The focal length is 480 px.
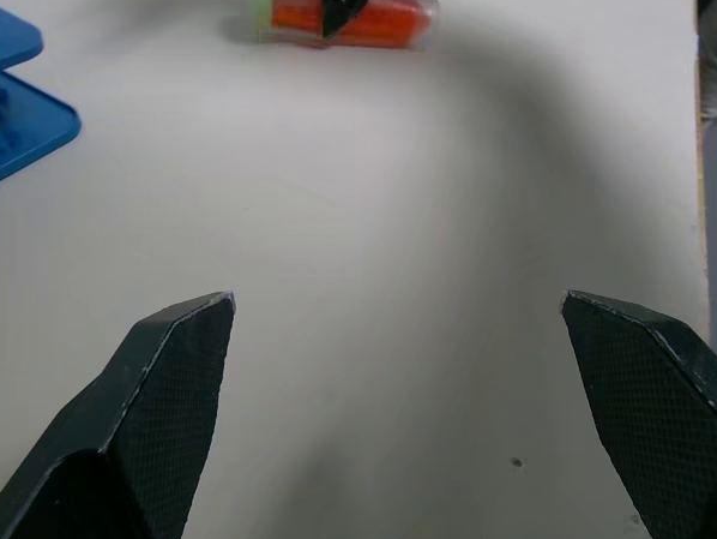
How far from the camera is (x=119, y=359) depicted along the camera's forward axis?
6.7 cm

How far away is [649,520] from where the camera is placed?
0.236ft

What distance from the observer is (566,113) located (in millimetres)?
275

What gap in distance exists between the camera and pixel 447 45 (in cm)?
30.8

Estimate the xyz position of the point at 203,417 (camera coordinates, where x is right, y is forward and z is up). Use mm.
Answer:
(-27, 82, -25)

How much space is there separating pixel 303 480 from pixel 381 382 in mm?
40

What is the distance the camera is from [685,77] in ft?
1.05

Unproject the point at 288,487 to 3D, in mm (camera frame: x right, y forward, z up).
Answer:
(-19, 126, -58)

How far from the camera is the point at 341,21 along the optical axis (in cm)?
27.9

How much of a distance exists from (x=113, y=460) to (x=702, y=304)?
0.22m

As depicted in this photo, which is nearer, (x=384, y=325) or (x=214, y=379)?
(x=214, y=379)

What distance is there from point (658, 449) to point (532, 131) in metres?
0.22

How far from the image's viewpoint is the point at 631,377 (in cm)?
7.7

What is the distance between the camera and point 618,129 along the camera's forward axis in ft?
0.89

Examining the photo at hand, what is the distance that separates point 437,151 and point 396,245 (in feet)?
0.23

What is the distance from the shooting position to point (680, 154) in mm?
262

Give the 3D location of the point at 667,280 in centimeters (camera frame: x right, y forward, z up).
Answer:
(12.9, 19.8, -0.5)

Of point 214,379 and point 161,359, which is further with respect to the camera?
point 214,379

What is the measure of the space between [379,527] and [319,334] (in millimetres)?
63

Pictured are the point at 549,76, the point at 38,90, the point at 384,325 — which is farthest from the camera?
the point at 549,76

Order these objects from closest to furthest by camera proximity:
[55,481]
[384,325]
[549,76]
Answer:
[55,481], [384,325], [549,76]

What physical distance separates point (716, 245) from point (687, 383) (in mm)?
196

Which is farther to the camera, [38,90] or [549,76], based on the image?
[549,76]
